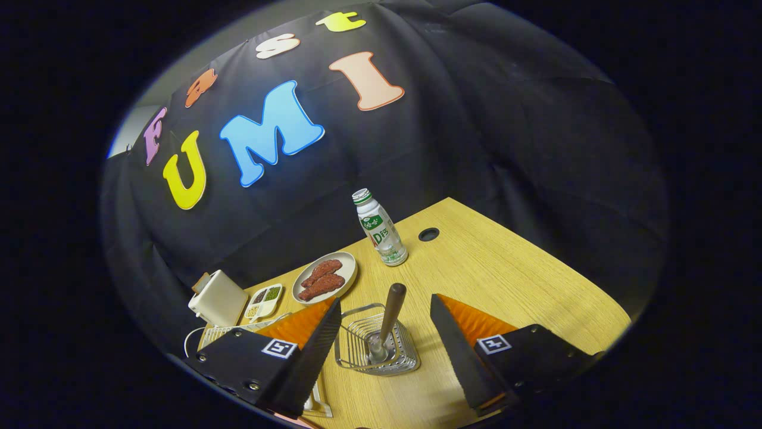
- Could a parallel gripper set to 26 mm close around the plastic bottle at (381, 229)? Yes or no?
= no
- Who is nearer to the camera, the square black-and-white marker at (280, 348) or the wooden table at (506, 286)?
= square black-and-white marker
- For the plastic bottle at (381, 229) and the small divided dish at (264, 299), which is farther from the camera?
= small divided dish
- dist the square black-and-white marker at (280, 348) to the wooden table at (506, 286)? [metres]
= 0.307
